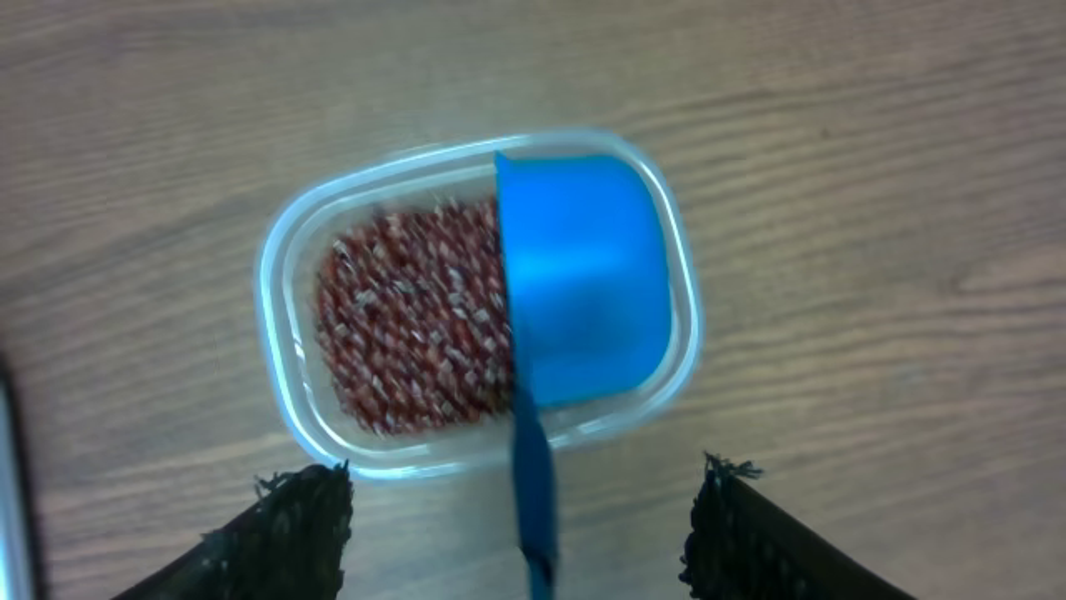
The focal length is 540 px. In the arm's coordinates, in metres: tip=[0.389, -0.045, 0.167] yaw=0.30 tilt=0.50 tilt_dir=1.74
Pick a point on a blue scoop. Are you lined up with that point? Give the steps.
Blue scoop: pixel (578, 219)
Going straight down, the gripper lands at: (507, 406)
Gap right in the image ≈ 0.019 m
Gap up in the image ≈ 0.062 m
Image right, in the arm's axes = (cos(yaw), sin(yaw)) = (cos(0.30), sin(0.30)) = (0.955, 0.296)
Image up, in the arm's axes = (-sin(yaw), cos(yaw)) = (-0.296, 0.955)
Move = gap right · image right + gap up · image up = 0.019 · (0.955, 0.296) + 0.062 · (-0.296, 0.955) = (0.000, 0.065) m
Goal = tip + move = (0.389, -0.045) + (0.000, 0.065) = (0.389, 0.020) m
Distance to move = √(0.000² + 0.065²) = 0.065 m
Lined up (within 0.02 m)? 0.065 ≥ 0.02, so no
